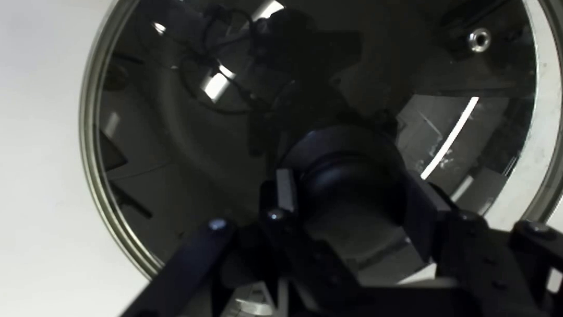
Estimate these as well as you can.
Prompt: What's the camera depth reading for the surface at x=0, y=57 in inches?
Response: 11.0 inches

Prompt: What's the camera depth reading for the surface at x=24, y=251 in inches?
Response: 14.1 inches

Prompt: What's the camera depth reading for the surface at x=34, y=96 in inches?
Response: 11.6 inches

